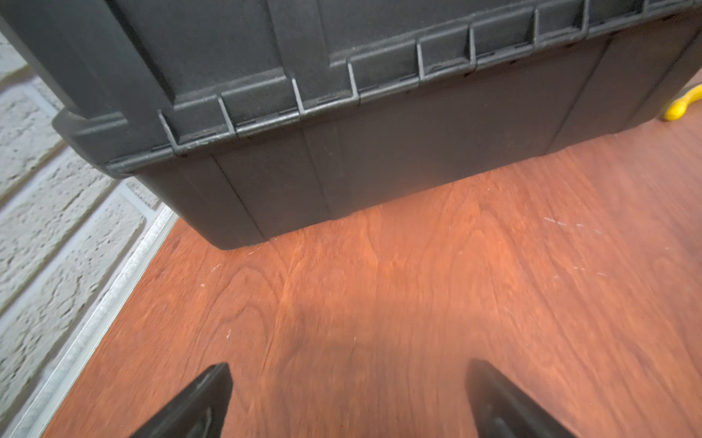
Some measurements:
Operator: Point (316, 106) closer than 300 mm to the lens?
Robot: yes
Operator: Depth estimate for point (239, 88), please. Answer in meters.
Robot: approximately 0.113 m
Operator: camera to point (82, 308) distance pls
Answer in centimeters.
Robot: approximately 23.2 cm
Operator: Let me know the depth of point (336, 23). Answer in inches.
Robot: approximately 4.4 in
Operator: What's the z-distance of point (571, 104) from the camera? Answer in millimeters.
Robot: approximately 178 mm
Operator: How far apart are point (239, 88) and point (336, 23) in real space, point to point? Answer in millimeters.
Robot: approximately 49 mm
